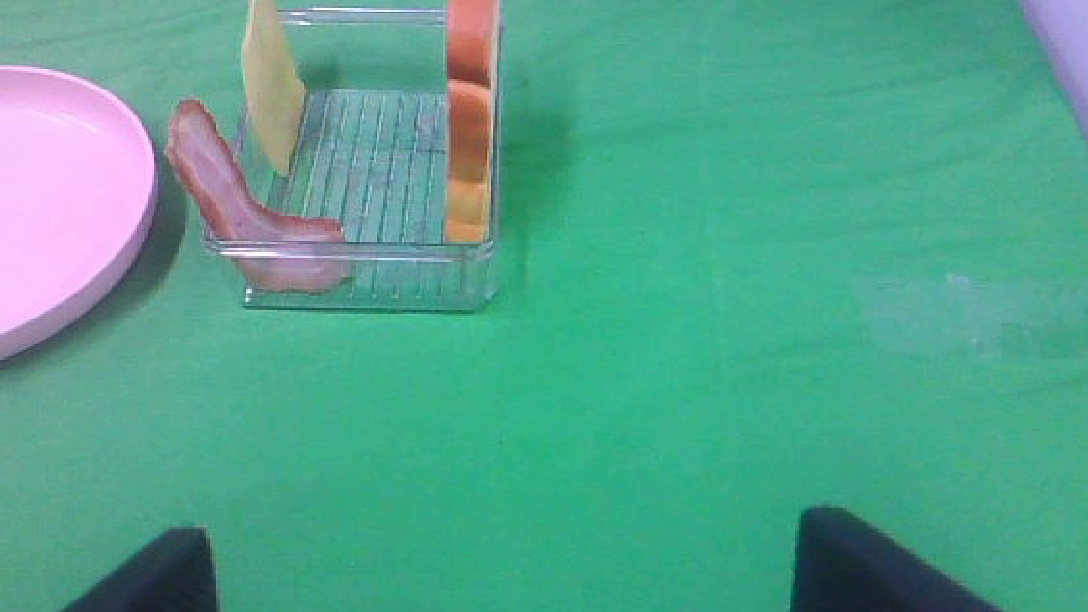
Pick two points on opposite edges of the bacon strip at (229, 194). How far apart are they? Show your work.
True size ≈ 9.9 cm
Endpoints: (170, 142), (331, 285)
Apparent size = √((331 − 170)² + (285 − 142)²) = 215 px
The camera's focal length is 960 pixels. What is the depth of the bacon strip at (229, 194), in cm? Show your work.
Distance = focal length × true size / apparent size = 960 × 9.9 / 215 = 44.2 cm
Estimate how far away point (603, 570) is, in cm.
38.4
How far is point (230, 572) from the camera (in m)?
0.383
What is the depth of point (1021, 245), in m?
0.500
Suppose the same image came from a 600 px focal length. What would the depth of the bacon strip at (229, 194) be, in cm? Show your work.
Distance = focal length × true size / apparent size = 600 × 9.9 / 215 = 27.6 cm
